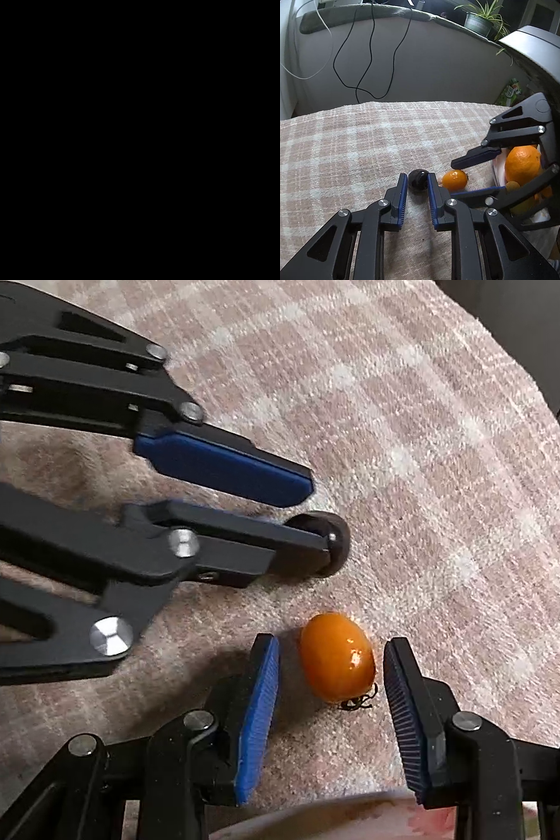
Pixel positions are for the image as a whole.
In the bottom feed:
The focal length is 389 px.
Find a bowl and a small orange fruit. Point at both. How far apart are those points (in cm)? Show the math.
Bowl: at (363, 834), depth ≈ 9.7 cm
Small orange fruit: at (337, 655), depth ≈ 10.9 cm
Difference across the image ≈ 5.9 cm
Depth difference = 10.9 - 9.7 = 1.2 cm
Straight-line distance = √(difference across the image² + depth difference²) = √(5.9² + 1.2²) = 6.0 cm
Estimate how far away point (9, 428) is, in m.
0.140
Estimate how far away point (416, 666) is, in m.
0.099
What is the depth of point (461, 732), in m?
0.073
